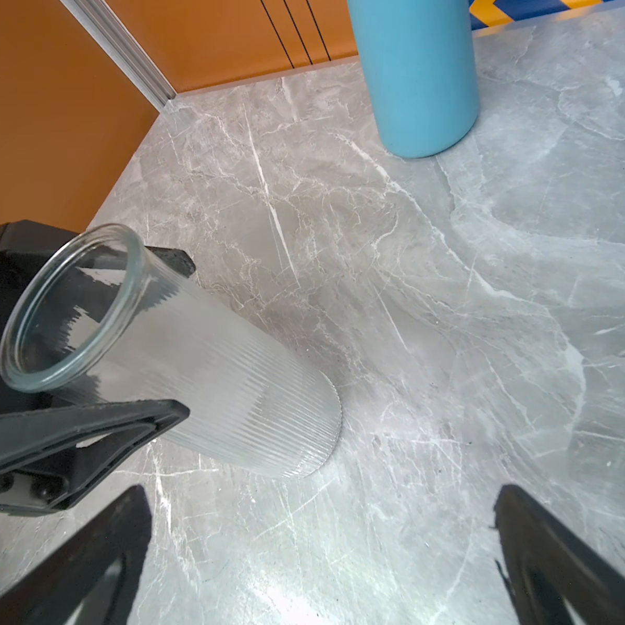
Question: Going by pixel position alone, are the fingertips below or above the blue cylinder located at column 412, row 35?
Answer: Below.

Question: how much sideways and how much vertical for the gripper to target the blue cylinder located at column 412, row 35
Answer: 71 millimeters to the right / 136 millimeters up.

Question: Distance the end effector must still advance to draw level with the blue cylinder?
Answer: 254 millimeters.

